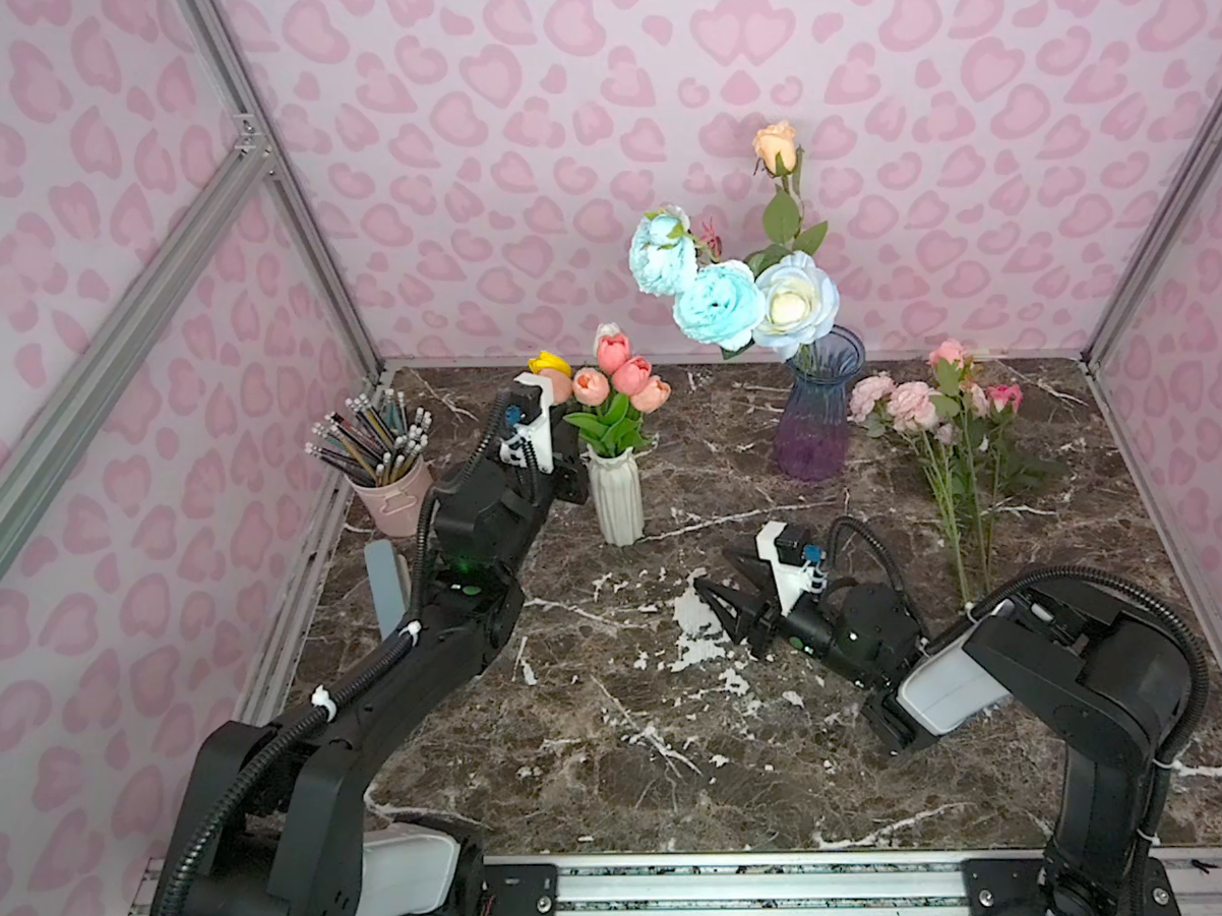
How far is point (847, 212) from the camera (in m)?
1.072
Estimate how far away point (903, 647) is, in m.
0.686
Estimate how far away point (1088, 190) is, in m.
1.044
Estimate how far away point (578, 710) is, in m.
0.879
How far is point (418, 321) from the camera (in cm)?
121.8
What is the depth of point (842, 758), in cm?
84.2
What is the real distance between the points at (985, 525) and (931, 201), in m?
0.453
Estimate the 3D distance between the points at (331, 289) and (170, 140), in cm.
32.0
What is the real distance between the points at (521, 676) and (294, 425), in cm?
48.9
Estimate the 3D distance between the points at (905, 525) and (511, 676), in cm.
54.6
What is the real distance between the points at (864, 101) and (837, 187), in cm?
12.5
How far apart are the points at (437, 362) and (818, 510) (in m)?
0.673
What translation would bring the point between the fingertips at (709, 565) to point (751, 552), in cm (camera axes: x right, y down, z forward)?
4.7, -1.5, -0.1
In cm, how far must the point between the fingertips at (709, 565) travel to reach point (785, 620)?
10.7
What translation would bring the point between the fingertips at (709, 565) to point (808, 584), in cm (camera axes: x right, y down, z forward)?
9.9, 0.5, -7.4
